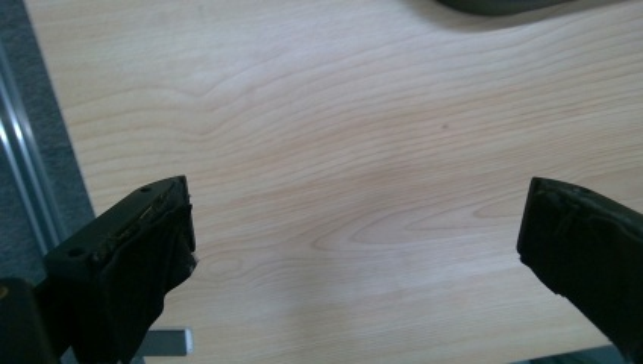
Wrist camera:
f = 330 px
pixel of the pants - Pants not found
the surface at (570, 193) → the surface at (499, 120) length - 6.5 in
farther one between the surface at (569, 319) and the surface at (18, 163) - The surface at (18, 163)
depth reading for the metal rail - 38.1 in
